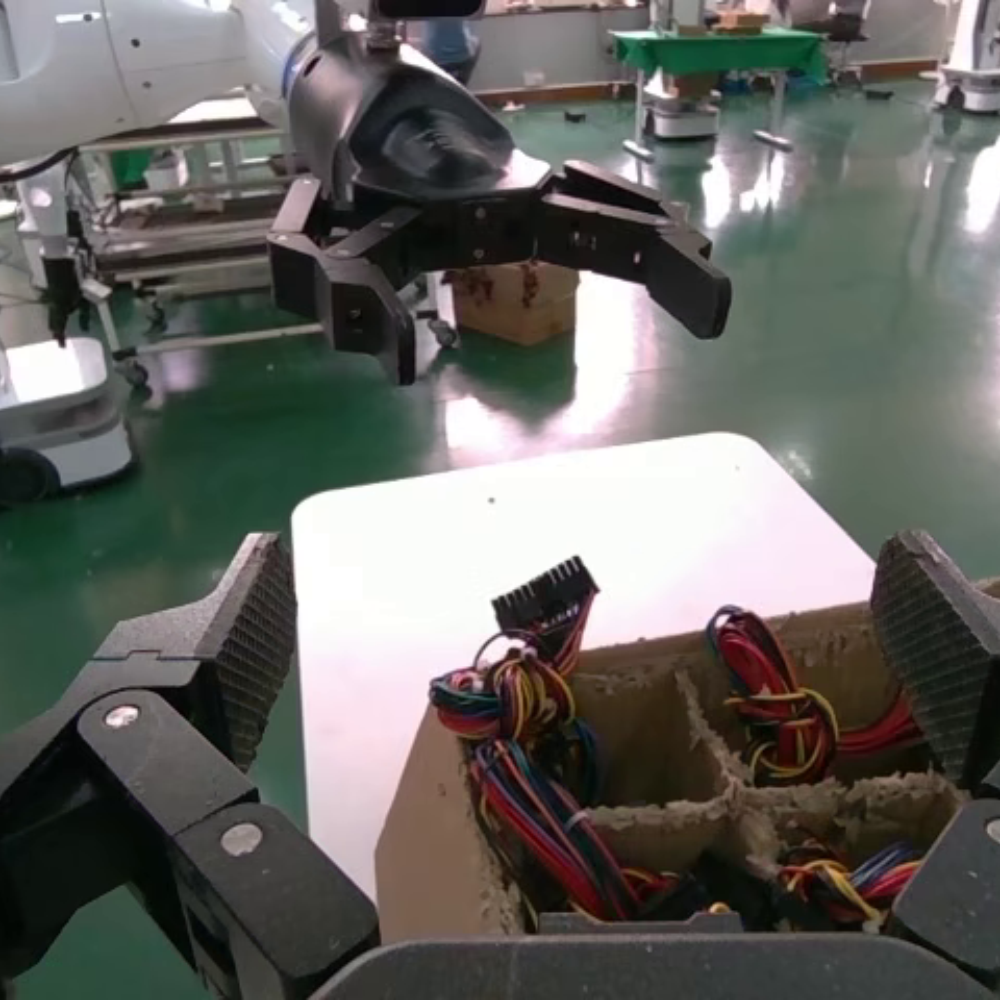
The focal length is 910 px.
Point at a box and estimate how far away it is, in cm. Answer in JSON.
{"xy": [509, 296], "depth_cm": 301.3}
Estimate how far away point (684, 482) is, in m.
1.078
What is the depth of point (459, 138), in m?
0.353
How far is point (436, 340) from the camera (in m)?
3.160
